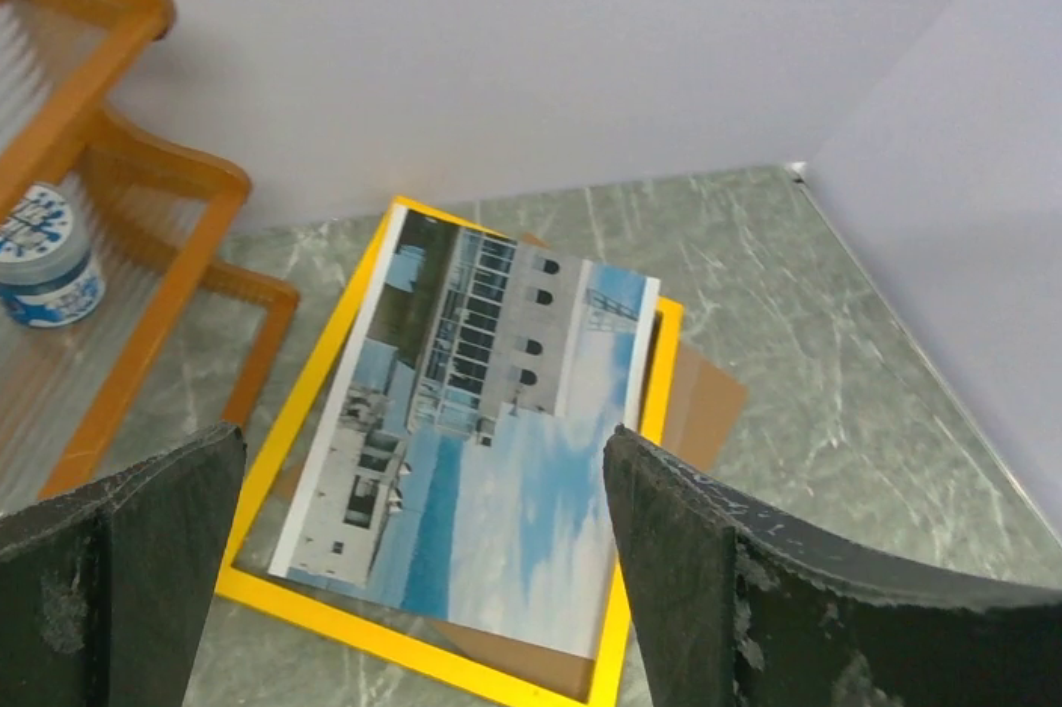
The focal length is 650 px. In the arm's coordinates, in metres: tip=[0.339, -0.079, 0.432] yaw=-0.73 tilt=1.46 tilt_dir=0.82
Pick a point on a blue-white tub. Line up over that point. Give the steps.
Blue-white tub: at (42, 267)
Going straight down, the gripper lands at: (324, 670)
Error right in the image ~ -0.194 m
Error up in the image ~ 0.181 m
Image right, in the arm's axes = (cos(yaw), sin(yaw)) = (cos(-0.73), sin(-0.73)) = (0.745, -0.667)
Image up, in the arm's axes = (-sin(yaw), cos(yaw)) = (0.667, 0.745)
Move = error right * image right + error up * image up = -0.194 * (0.745, -0.667) + 0.181 * (0.667, 0.745) = (-0.024, 0.264) m
Goal = tip + move = (0.339, -0.079) + (-0.024, 0.264) = (0.315, 0.185) m
Distance to move = sqrt((-0.024)**2 + 0.264**2) = 0.265 m
Lined up already (within 0.02 m)? 0.265 >= 0.02, so no
